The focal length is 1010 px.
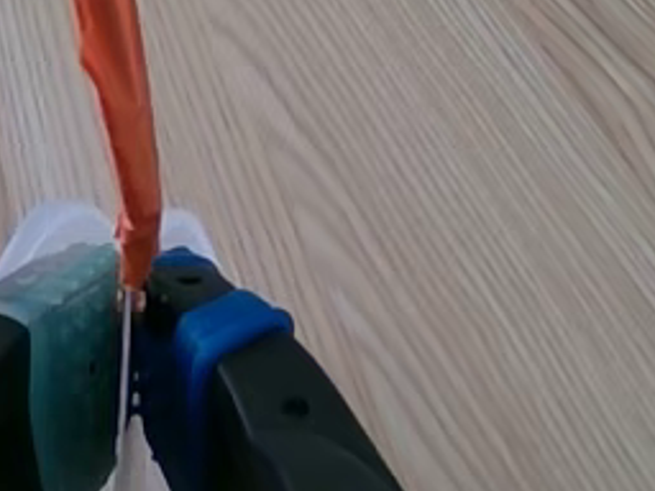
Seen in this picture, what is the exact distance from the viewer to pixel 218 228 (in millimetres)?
278

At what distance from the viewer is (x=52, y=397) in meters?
0.10

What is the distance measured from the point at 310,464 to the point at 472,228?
19.1cm

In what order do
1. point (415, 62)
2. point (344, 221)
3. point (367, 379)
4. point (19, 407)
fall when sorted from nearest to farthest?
point (19, 407)
point (367, 379)
point (344, 221)
point (415, 62)

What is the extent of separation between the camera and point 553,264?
0.26 m

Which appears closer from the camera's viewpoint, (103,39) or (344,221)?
(103,39)

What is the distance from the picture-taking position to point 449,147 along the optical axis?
0.28 m

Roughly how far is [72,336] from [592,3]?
23.6 cm

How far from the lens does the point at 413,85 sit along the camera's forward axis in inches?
11.66

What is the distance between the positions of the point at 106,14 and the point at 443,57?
0.21 m

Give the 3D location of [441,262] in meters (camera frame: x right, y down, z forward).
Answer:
(0.029, 0.004, 0.261)

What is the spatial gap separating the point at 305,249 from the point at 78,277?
15.8 cm

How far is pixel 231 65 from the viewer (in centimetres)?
31.3

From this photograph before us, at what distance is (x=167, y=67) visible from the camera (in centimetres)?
31.7

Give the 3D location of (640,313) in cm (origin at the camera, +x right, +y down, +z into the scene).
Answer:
(7.4, 1.6, 24.5)

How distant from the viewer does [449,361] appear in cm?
24.5

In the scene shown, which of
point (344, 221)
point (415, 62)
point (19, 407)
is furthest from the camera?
point (415, 62)

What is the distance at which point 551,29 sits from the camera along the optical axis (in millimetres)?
300

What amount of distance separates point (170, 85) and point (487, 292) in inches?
4.82

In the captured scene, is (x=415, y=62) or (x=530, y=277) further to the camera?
(x=415, y=62)

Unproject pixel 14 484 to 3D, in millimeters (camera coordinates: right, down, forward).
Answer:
(-31, 24, 97)
